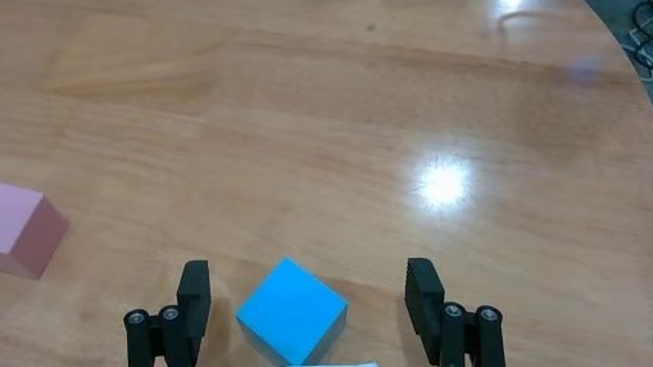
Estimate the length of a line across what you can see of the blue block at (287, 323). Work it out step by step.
Actual size ≈ 3.1 cm
Opposite edges: (266, 352), (319, 281)
Size in pixels = √((319 - 266)² + (352 - 281)²) = 89 px
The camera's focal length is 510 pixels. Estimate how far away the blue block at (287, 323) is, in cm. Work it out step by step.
Depth = focal length × actual size / size in pixels = 510 × 3.1 / 89 = 17.8 cm
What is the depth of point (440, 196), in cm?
24.1
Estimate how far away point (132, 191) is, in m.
0.254
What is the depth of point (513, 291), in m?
0.212
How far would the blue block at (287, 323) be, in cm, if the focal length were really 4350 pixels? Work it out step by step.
Depth = focal length × actual size / size in pixels = 4350 × 3.1 / 89 = 151.5 cm
